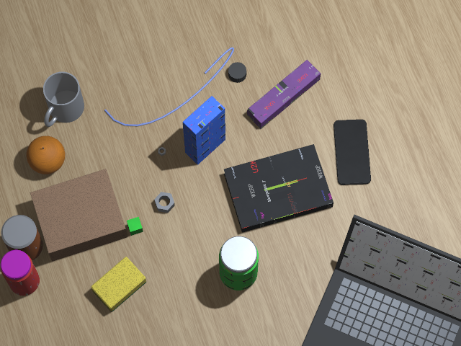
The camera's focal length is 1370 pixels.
Q: How far does the phone extend at its longest?
A: 0.15 m
Q: For a two-finger grasp, how wide is the phone?
A: 0.07 m
Q: check: width of the jar at 238,263 < 0.1 m?
A: yes
